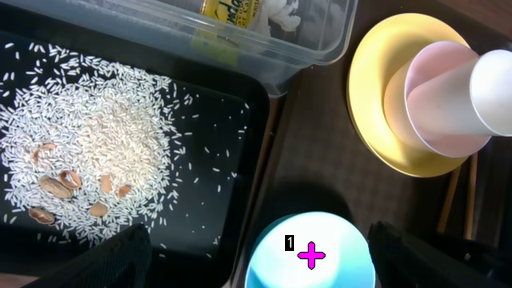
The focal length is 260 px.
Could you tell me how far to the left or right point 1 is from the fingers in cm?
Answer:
right: 5.4 cm
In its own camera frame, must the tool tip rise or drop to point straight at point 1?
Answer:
down
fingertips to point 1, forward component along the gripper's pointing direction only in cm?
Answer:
11.7 cm
